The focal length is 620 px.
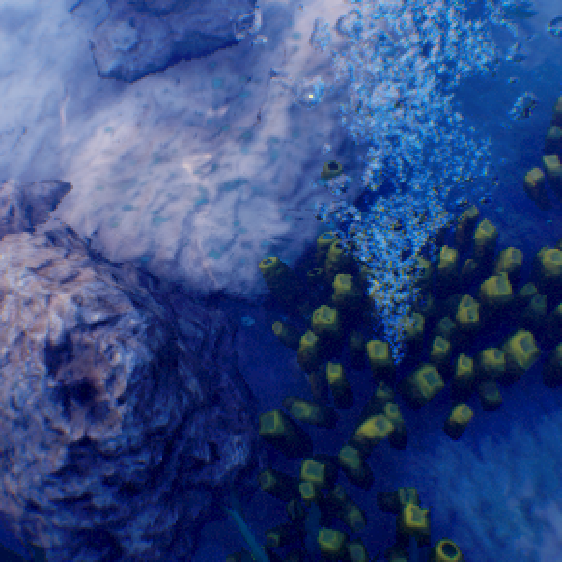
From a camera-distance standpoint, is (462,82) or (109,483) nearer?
(109,483)

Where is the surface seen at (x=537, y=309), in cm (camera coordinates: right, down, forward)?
(150, 15, 393)

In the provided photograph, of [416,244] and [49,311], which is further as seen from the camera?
[416,244]

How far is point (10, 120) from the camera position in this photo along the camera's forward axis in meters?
5.30

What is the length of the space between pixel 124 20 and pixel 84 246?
7.29ft

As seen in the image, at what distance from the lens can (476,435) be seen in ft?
13.5

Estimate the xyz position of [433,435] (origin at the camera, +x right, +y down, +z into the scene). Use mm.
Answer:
(928, 951, 4125)

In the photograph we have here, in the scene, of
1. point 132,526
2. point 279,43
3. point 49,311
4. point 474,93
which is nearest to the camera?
point 49,311

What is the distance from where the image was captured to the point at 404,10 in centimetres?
459

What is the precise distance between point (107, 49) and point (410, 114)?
2614mm

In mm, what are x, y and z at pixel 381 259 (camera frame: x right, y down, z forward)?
(648, -163, 4271)

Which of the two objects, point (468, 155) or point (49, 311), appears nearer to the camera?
point (49, 311)

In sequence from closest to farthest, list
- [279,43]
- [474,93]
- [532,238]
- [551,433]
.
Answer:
[551,433]
[532,238]
[279,43]
[474,93]

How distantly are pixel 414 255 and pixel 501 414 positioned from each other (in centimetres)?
113

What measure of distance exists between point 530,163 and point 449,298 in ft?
5.27

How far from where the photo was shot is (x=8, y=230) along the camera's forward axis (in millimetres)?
4262

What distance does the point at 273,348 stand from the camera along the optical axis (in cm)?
451

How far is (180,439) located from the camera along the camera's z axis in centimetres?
337

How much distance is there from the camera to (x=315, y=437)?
13.8ft

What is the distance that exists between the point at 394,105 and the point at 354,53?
0.51 m

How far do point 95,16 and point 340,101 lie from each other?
2912 mm

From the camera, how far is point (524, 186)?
4922 millimetres

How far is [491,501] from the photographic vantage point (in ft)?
12.9
